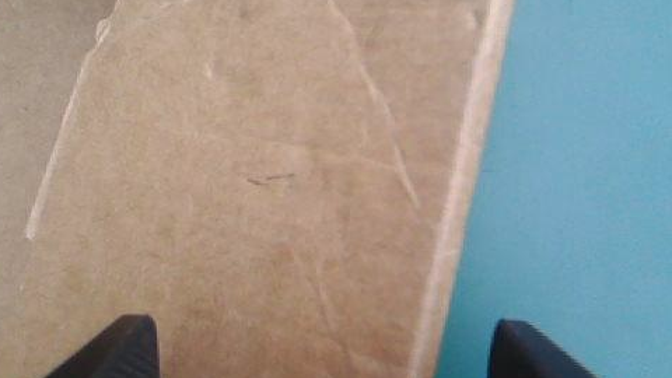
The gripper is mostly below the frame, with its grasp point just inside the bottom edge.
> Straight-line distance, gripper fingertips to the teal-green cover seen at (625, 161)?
About 145 mm
